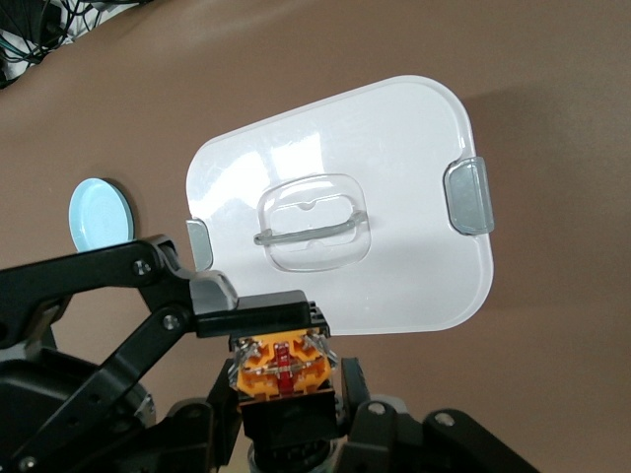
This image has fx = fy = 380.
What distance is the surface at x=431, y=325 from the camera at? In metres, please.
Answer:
The surface at x=431, y=325 sits about 0.358 m away.
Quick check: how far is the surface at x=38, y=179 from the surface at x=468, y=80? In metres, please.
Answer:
~0.908 m
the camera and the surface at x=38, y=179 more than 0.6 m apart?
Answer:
Yes
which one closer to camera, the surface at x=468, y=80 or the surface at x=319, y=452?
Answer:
The surface at x=319, y=452 is closest.
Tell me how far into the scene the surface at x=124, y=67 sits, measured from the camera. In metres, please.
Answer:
It's 0.689 m away.
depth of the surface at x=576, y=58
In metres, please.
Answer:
I'd say 0.401 m.
